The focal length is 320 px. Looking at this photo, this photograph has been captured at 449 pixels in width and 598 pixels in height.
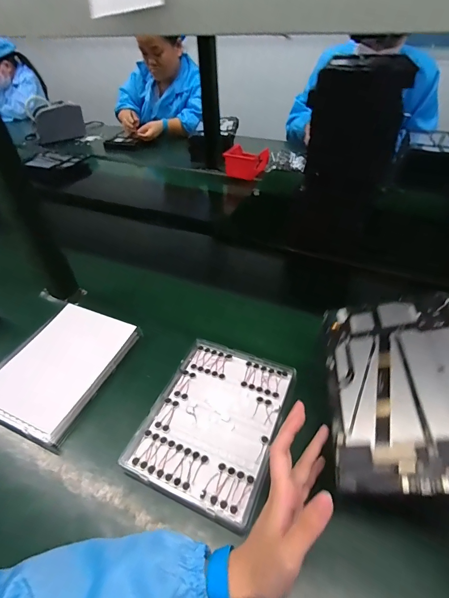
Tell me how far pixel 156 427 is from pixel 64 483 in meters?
0.125

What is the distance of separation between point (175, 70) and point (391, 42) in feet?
2.664

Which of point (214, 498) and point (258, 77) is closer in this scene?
point (214, 498)

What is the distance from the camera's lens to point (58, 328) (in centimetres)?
58.1

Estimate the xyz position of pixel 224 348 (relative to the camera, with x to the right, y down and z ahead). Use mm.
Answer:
(0, 80, 517)

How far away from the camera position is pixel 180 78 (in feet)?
4.437

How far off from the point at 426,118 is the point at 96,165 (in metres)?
1.303

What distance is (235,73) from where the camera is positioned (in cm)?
122.4

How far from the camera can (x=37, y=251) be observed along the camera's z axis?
628 millimetres

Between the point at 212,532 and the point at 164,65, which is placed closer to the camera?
the point at 212,532

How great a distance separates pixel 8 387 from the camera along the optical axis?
0.509 metres

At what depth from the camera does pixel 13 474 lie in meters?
0.431

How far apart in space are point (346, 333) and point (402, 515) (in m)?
0.215

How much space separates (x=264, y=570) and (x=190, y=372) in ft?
0.875

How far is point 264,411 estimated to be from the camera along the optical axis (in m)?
0.435

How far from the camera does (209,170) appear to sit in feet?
3.686

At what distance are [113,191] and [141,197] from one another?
0.566 ft

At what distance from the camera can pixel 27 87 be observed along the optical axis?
1.828 m

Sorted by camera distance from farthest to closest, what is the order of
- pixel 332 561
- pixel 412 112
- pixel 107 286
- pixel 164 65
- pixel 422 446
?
pixel 164 65
pixel 412 112
pixel 107 286
pixel 332 561
pixel 422 446

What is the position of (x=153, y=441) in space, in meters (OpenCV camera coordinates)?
(-0.092, 0.184, 0.414)

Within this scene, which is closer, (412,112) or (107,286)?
(107,286)

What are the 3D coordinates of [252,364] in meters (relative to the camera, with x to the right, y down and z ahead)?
(0.043, 0.101, 0.491)

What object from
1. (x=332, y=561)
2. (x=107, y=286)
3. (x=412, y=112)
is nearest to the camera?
(x=332, y=561)
